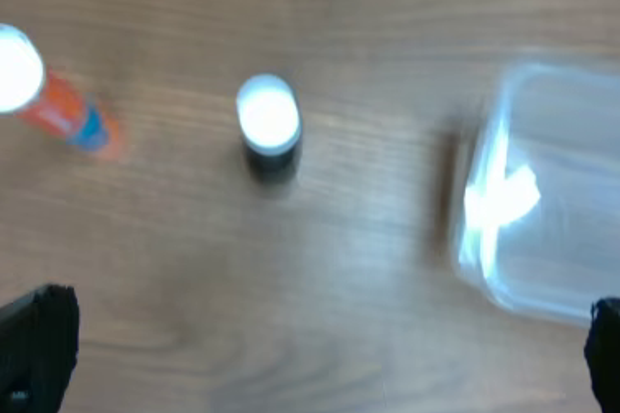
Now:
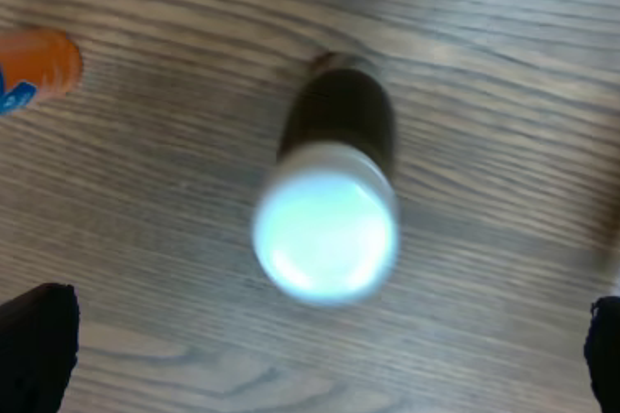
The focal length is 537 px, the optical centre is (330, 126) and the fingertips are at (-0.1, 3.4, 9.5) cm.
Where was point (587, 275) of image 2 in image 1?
[431, 246]
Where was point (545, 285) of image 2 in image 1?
[409, 255]
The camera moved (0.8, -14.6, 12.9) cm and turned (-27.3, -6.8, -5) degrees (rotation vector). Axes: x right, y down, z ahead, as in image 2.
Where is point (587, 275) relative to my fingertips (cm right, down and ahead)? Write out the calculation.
In image 1: (431, 246)
Lens distortion: small
Without the rotation = (431, 246) rotated by (27.3, 6.8, 5) degrees = (501, -3)
Shift in y = -3 − 275 = -278 px
Pixels from centre = -3 − 126 = -129 px
Depth = (focal length × move down − pixels from centre × move ahead) ÷ shift = (537 × (-14.6) − (-129) × 12.9) ÷ (-278) = (-7840.2 − (-1664.1)) ÷ (-278) = -6176.1 ÷ (-278) = 22.2 cm
Right of the camera = (x − centre x) × depth ÷ focal length = (587 − 330) × 22.2 ÷ 537 = 10.6 cm
Down from the camera = (y − centre y) × depth ÷ focal length = (275 − 126) × 22.2 ÷ 537 = 6.2 cm
From the fingertips = (right, down, depth) − fingertips = (10.6, 6.2, 22.2) − (-0.1, 3.4, 9.5) = (10.7, 2.8, 12.7) cm
Is that point where the fingertips would close? no
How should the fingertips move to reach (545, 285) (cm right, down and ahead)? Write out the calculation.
In image 1: (409, 255)
Lens distortion: small
Without the rotation = (409, 255) rotated by (27.3, 6.8, 5) degrees = (476, 4)
Shift in y = 4 − 285 = -281 px
Pixels from centre = 4 − 126 = -122 px
Depth = (focal length × move down − pixels from centre × move ahead) ÷ shift = (537 × (-14.6) − (-122) × 12.9) ÷ (-281) = (-7840.2 − (-1573.8)) ÷ (-281) = -6266.4 ÷ (-281) = 22.3 cm
Right of the camera = (x − centre x) × depth ÷ focal length = (545 − 330) × 22.3 ÷ 537 = 8.9 cm
Down from the camera = (y − centre y) × depth ÷ focal length = (285 − 126) × 22.3 ÷ 537 = 6.6 cm
From the fingertips = (right, down, depth) − fingertips = (8.9, 6.6, 22.3) − (-0.1, 3.4, 9.5) = (9.0, 3.2, 12.8) cm
Is that point where the fingertips would close? no
